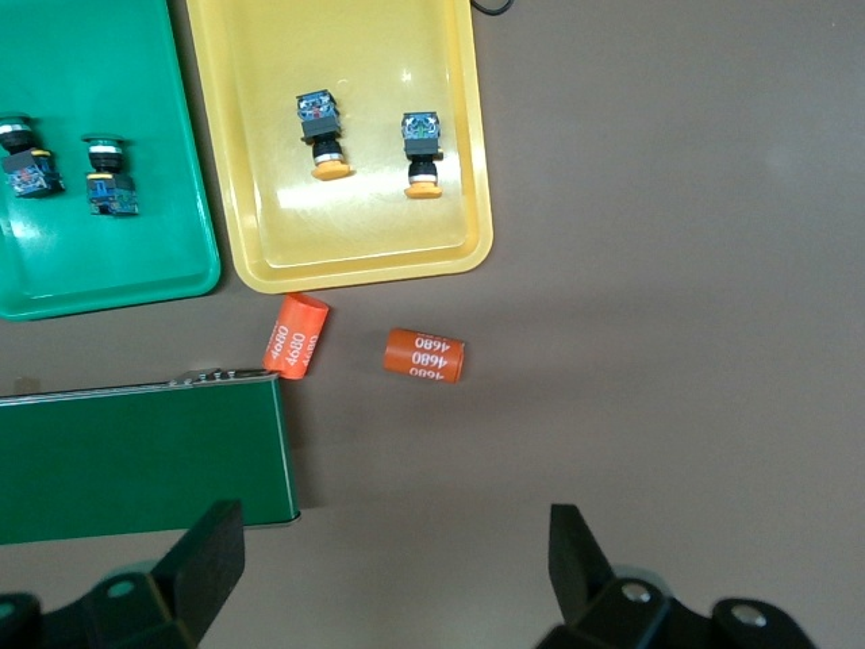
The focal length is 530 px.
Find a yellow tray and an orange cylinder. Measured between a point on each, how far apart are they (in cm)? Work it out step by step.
Yellow tray: pixel (392, 57), depth: about 52.1 cm
Orange cylinder: pixel (419, 354), depth: about 54.0 cm
Offset in the image plane: about 30.0 cm
Depth offset = 54.0 - 52.1 = 1.9 cm
Straight-line distance = sqrt(offset in the image plane^2 + depth offset^2) = sqrt(30.0^2 + 1.9^2) = 30.1 cm
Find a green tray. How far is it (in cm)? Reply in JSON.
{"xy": [88, 66], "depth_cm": 52.5}
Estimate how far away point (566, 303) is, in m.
0.56
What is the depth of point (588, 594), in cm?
11.3
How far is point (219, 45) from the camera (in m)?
0.51
